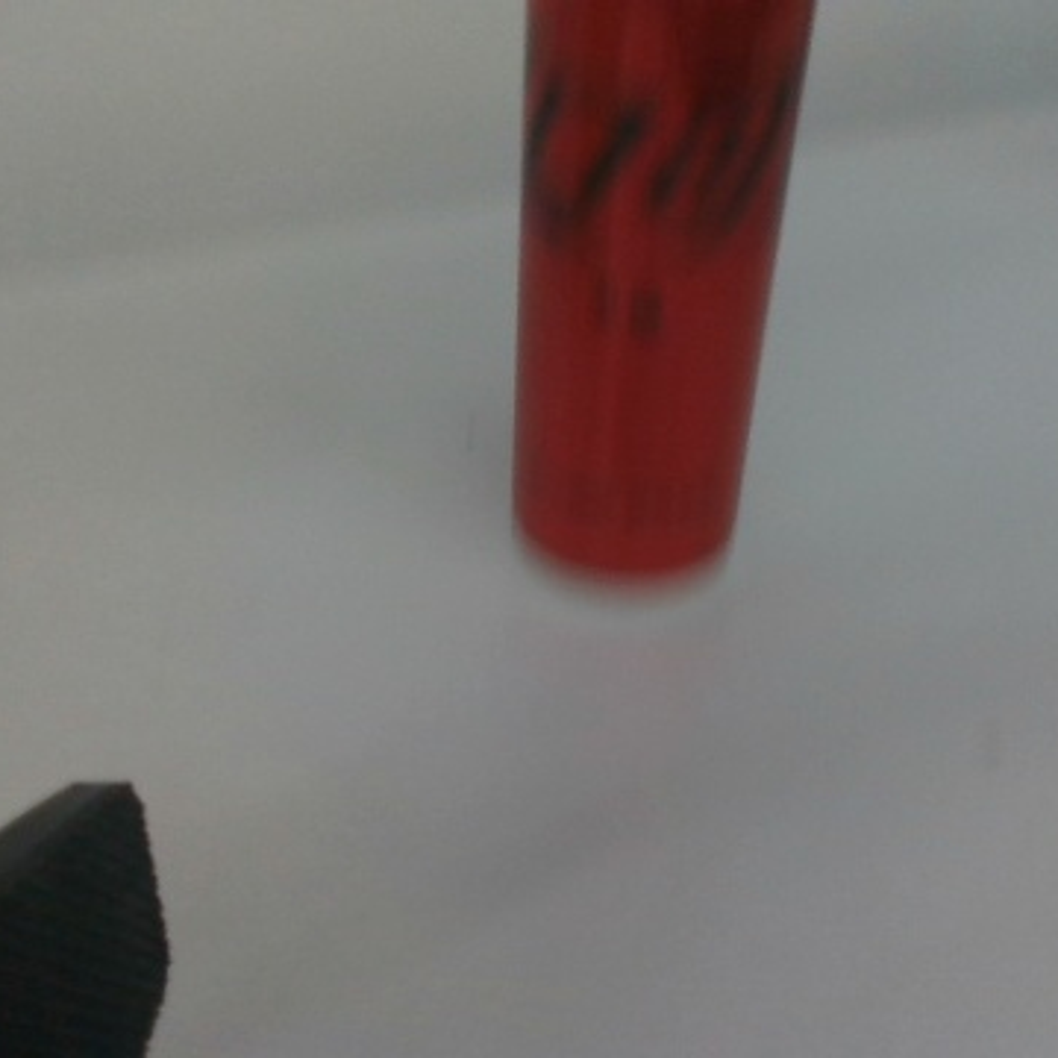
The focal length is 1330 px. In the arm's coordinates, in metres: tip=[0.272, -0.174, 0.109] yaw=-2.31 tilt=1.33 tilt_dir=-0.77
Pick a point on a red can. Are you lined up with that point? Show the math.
Red can: at (659, 280)
Spot straight below the gripper: below the picture
Error right in the picture ≈ 0.007 m
Error up in the picture ≈ 0.163 m
Picture right, in the arm's axes = (cos(yaw), sin(yaw)) = (cos(-2.31), sin(-2.31)) = (-0.674, -0.739)
Picture up, in the arm's axes = (-sin(yaw), cos(yaw)) = (0.739, -0.674)
Move = error right · picture right + error up · picture up = 0.007 · (-0.674, -0.739) + 0.163 · (0.739, -0.674) = (0.116, -0.115) m
Goal = tip + move = (0.272, -0.174) + (0.116, -0.115) = (0.388, -0.289) m
Length of the move = √(0.116² + (-0.115)²) = 0.163 m
Lined up (within 0.02 m)? 0.163 ≥ 0.02, so no
